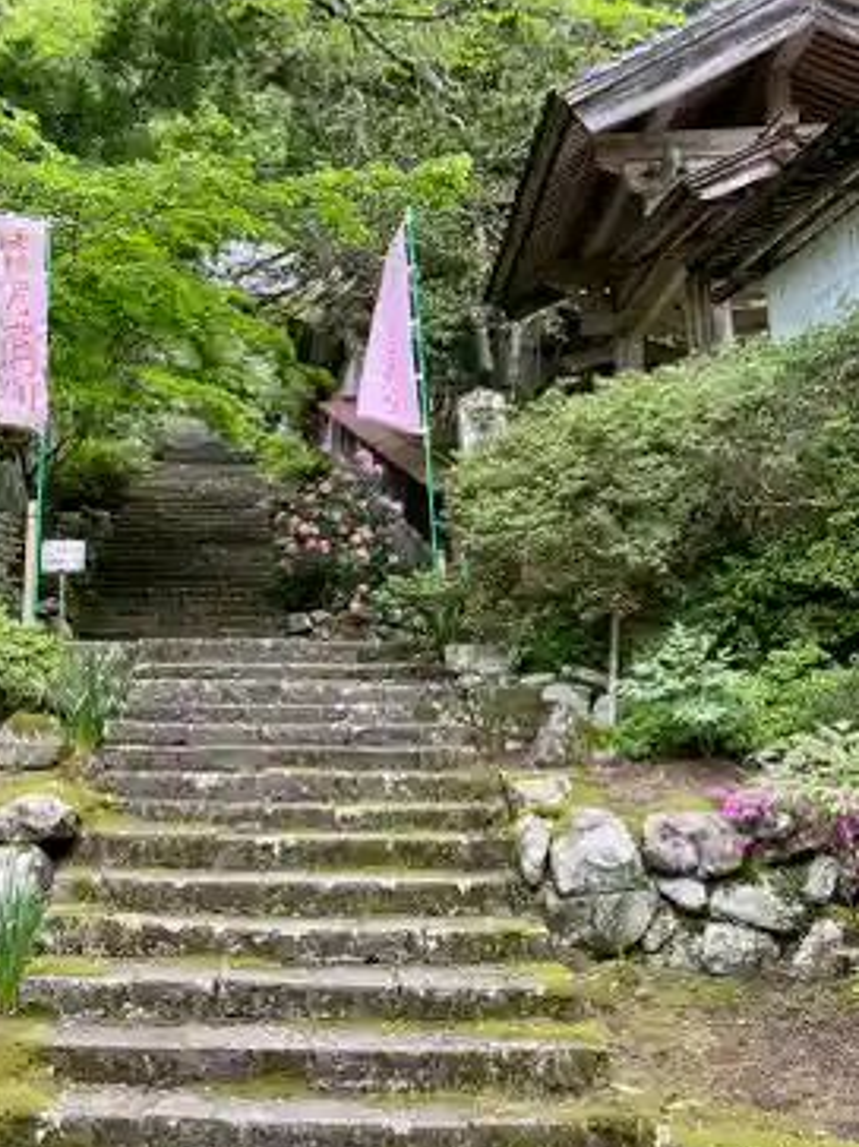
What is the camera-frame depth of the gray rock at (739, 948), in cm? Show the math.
Edge pixels: (697, 948), (780, 948)
True size across the line of sight ≈ 36.6 cm
Size in the image = 780 − 697 = 83 px
Focal length ≈ 1190 px
Depth = focal length × true size ÷ size in the image = 1190 × 36.6 ÷ 83 = 524.7 cm
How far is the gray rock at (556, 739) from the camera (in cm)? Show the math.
Edge pixels: (556, 703), (556, 767)
True size across the line of sight ≈ 35.9 cm
Size in the image = 767 − 703 = 64 px
Depth = focal length × true size ÷ size in the image = 1190 × 35.9 ÷ 64 = 667.5 cm
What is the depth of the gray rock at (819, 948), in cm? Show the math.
Edge pixels: (823, 916), (823, 979)
True size across the line of sight ≈ 27.5 cm
Size in the image = 979 − 916 = 63 px
Depth = focal length × true size ÷ size in the image = 1190 × 27.5 ÷ 63 = 519.4 cm
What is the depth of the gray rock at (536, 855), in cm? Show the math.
Edge pixels: (538, 814), (528, 886)
True size across the line of sight ≈ 34.7 cm
Size in the image = √((538 − 528)² + (886 − 814)²) = 73 px
Depth = focal length × true size ÷ size in the image = 1190 × 34.7 ÷ 73 = 565.7 cm
